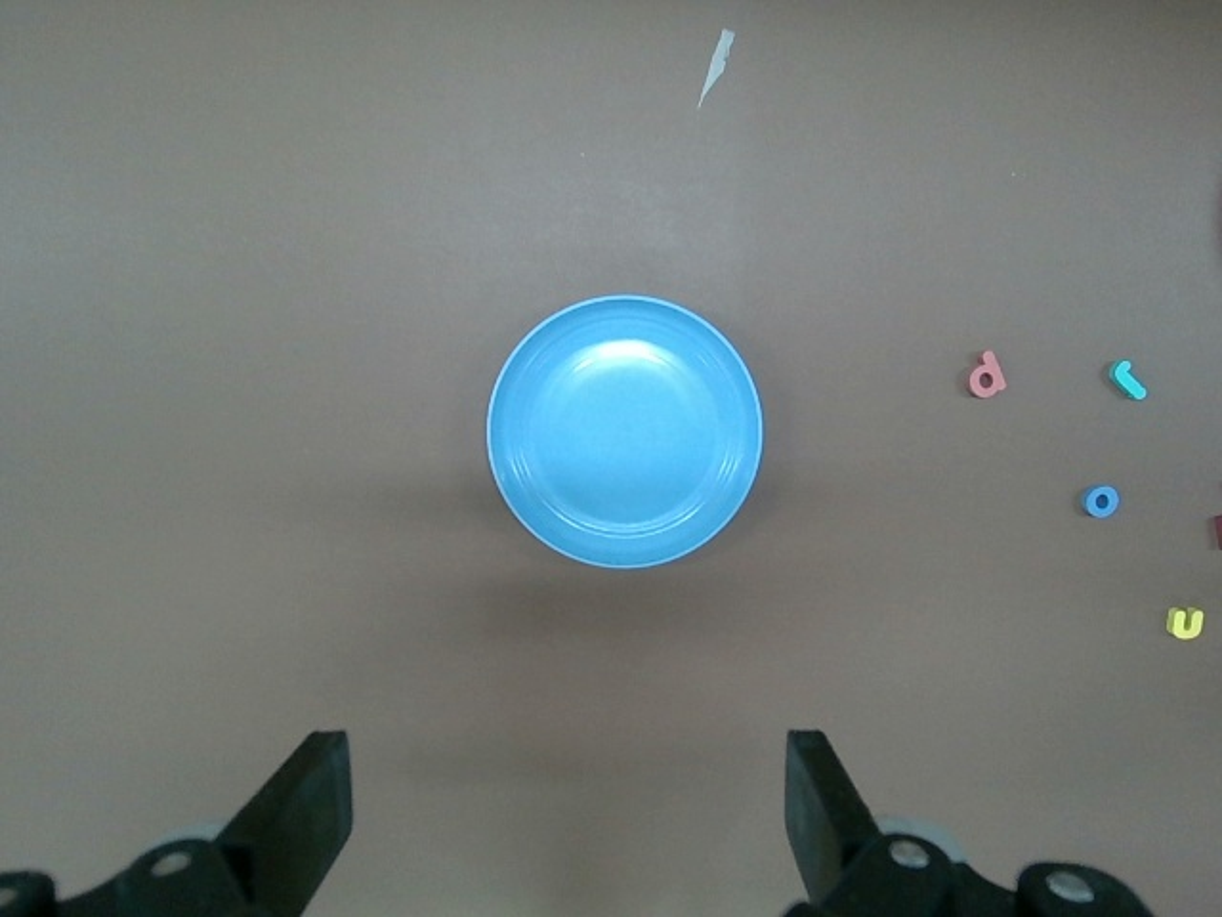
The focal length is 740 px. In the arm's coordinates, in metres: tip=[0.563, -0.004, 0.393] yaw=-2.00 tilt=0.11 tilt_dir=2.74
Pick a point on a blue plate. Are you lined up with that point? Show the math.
Blue plate: at (625, 419)
Spot straight below the gripper: (600, 443)
Gap right in the picture: about 0.018 m
Gap up in the picture: about 0.017 m
Picture right, in the arm's axes = (cos(yaw), sin(yaw)) = (cos(-2.00), sin(-2.00)) = (-0.416, -0.909)
Picture up, in the arm's axes = (-sin(yaw), cos(yaw)) = (0.909, -0.416)
Move = gap right * picture right + gap up * picture up = 0.018 * (-0.416, -0.909) + 0.017 * (0.909, -0.416) = (0.008, -0.023) m
Goal = tip + move = (0.563, -0.004) + (0.008, -0.023) = (0.571, -0.027) m
Length of the move = sqrt(0.008^2 + (-0.023)^2) = 0.024 m
Lined up (within 0.02 m)? 0.024 >= 0.02, so no
